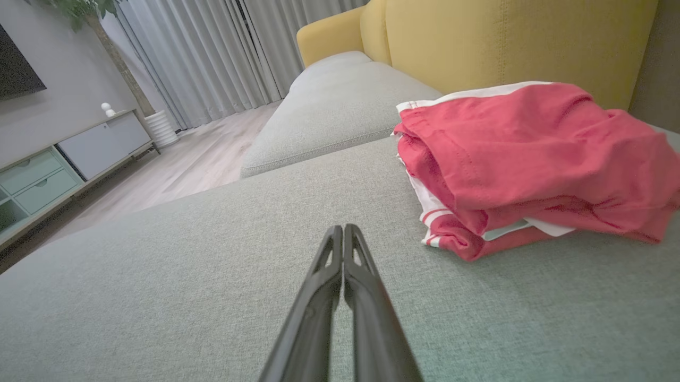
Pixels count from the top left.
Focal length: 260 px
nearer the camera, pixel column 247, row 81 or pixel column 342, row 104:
pixel column 342, row 104
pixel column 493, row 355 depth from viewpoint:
13 cm
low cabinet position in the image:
column 58, row 164
